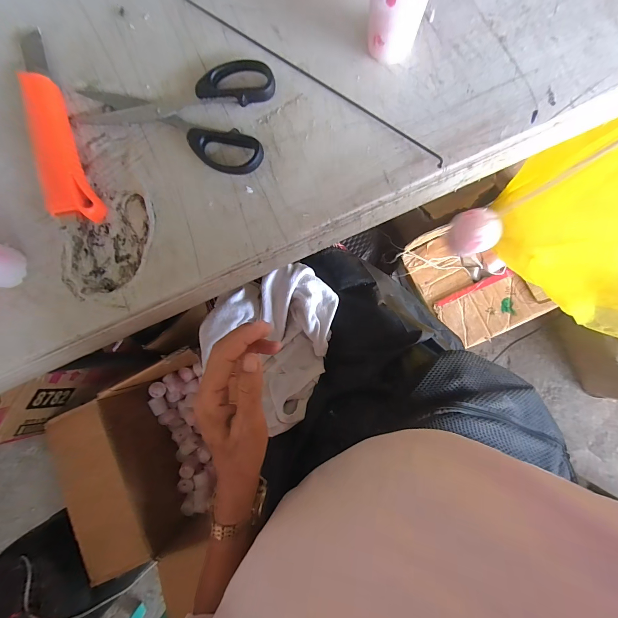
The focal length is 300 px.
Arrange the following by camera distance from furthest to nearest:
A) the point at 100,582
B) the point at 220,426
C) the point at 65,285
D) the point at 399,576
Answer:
the point at 100,582
the point at 65,285
the point at 220,426
the point at 399,576

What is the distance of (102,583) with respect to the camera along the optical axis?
62.9 centimetres

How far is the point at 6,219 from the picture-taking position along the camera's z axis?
0.26m

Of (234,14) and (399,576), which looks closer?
(399,576)

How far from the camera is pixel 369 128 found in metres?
0.23

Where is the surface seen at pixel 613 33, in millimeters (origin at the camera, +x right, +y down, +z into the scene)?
(228, -206, 223)

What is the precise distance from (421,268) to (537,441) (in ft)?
1.62

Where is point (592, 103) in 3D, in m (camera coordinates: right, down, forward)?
(0.214, -0.154, 0.223)

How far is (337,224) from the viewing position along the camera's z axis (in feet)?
0.79

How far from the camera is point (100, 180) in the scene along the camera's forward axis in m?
0.26

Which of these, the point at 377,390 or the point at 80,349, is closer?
the point at 80,349

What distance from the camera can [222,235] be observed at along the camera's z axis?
0.797 ft

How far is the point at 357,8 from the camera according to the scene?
24.1 centimetres

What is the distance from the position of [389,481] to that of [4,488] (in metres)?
1.59

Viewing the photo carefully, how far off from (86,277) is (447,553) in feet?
1.07

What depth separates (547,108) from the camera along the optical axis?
0.22 m

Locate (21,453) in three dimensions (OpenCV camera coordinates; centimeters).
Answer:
(-108.7, 54.9, 114.5)

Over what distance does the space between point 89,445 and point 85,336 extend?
60.0 cm

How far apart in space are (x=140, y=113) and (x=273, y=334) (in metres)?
0.26

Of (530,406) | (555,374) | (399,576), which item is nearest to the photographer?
(399,576)

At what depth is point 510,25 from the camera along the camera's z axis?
0.755 feet

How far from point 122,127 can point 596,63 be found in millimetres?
373
